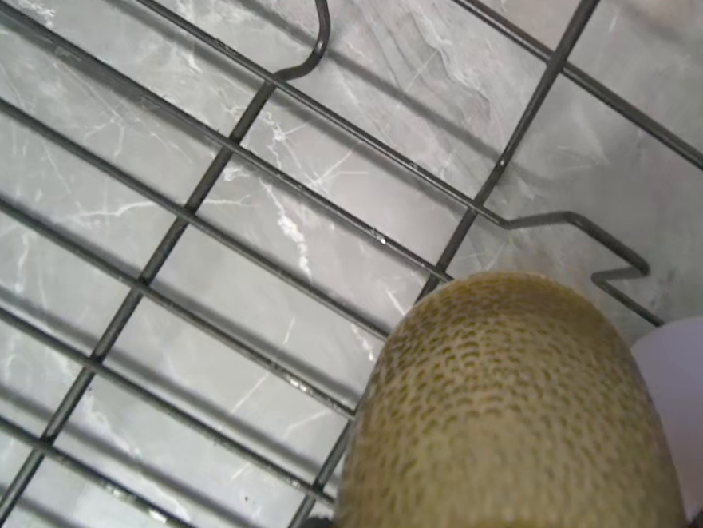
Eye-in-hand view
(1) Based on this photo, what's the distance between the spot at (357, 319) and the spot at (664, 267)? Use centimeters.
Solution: 12.2 centimeters
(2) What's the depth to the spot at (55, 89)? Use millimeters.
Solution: 226 millimeters
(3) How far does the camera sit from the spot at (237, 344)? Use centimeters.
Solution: 21.2 centimeters
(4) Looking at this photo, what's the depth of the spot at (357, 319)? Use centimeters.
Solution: 20.7 centimeters
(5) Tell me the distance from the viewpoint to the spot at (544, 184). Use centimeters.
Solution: 20.1 centimeters
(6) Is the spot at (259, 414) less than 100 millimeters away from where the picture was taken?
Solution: Nope
